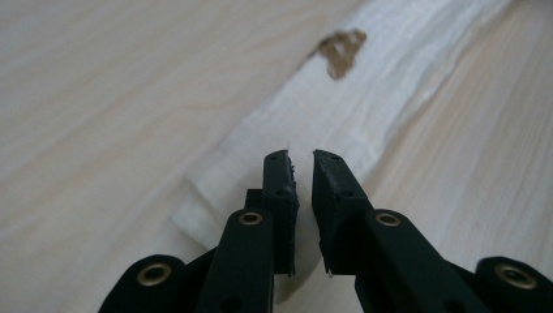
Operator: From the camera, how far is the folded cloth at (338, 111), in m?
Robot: About 0.163 m.
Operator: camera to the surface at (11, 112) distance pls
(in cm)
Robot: About 15.9 cm.
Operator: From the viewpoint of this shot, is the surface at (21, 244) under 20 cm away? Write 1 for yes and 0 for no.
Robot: 1
